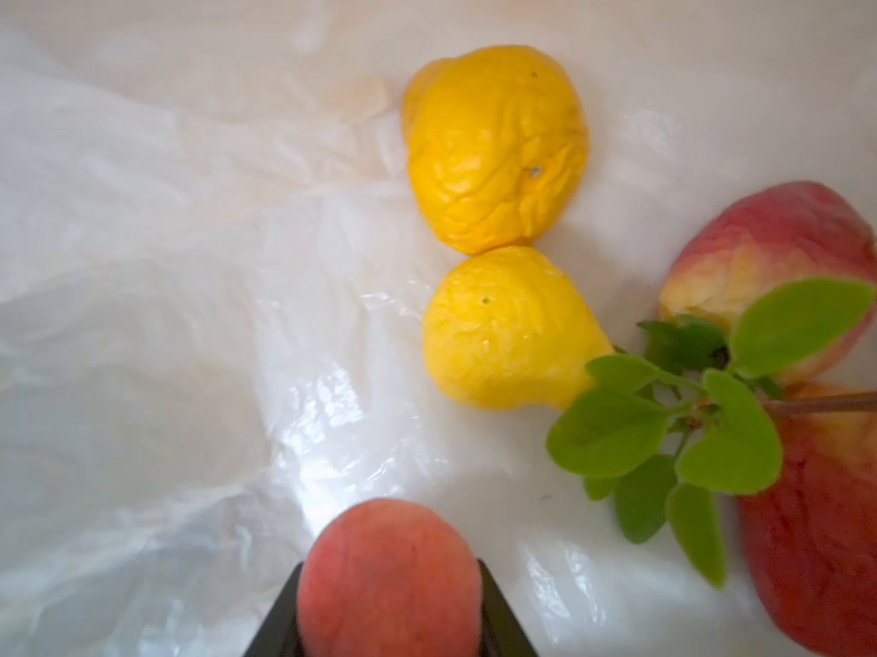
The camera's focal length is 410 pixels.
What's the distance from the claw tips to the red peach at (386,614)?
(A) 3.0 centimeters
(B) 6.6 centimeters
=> A
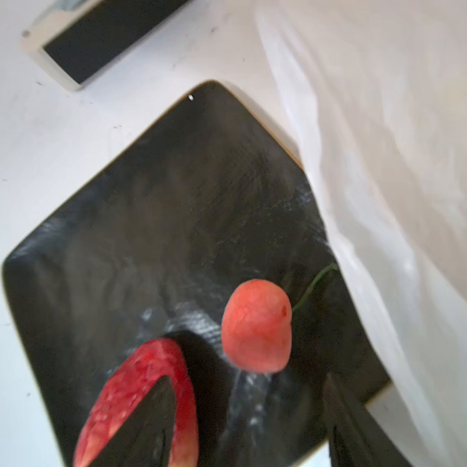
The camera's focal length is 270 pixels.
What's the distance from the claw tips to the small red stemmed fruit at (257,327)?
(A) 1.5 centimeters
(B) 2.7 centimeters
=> B
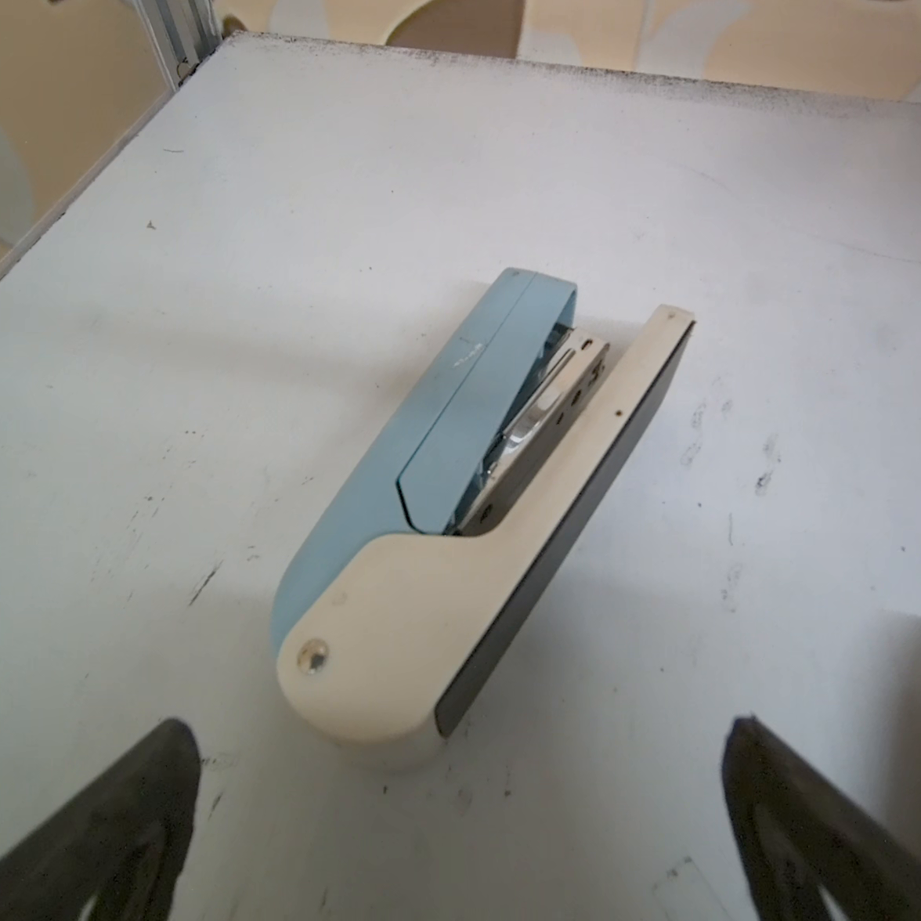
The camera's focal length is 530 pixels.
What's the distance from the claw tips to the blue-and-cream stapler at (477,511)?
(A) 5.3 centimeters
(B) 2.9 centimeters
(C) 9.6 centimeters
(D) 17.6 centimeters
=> A
